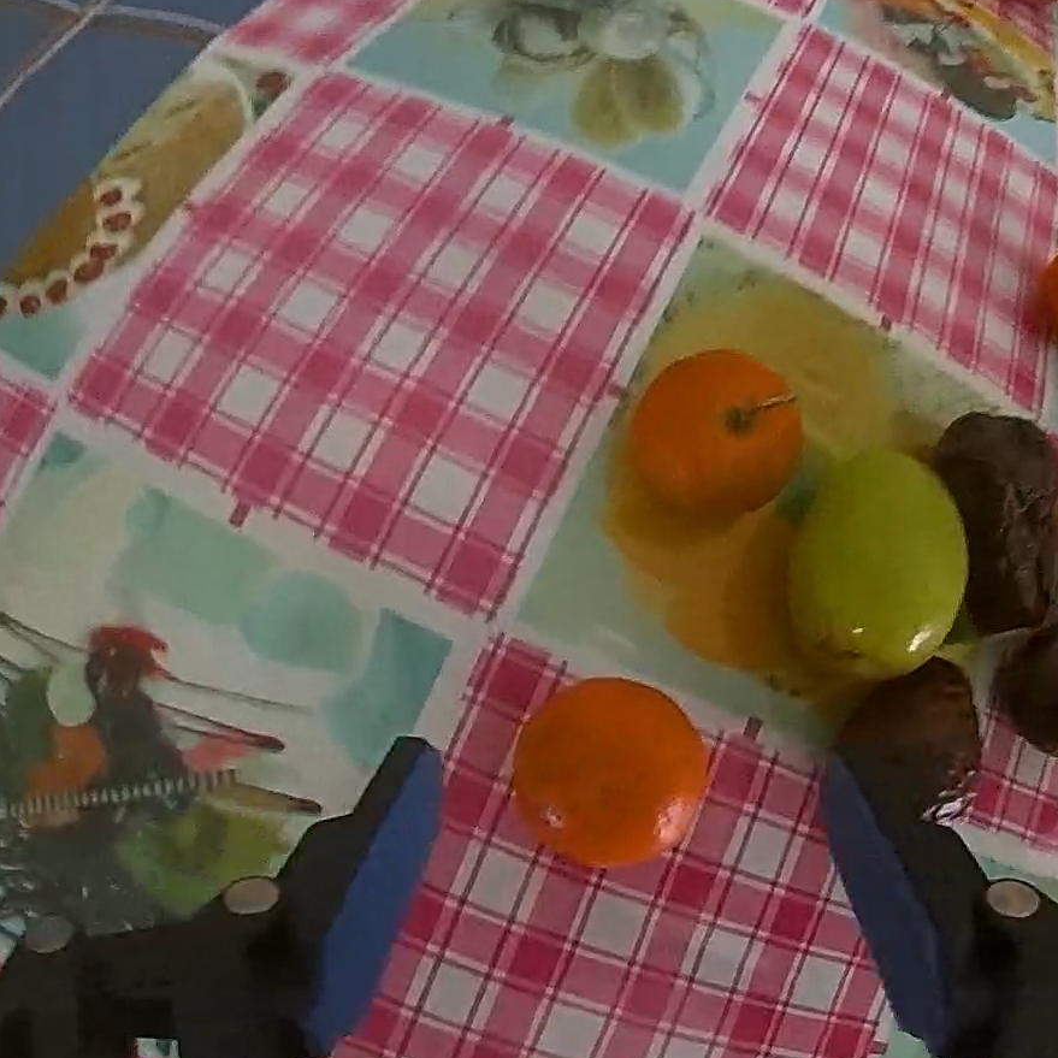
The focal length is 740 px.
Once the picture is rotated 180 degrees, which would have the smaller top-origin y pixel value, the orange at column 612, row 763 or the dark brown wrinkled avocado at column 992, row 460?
the orange
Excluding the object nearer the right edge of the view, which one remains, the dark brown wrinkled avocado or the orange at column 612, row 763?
the orange
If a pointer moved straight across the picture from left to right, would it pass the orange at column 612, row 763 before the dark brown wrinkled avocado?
yes
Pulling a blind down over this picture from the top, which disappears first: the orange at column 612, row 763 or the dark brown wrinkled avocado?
the dark brown wrinkled avocado
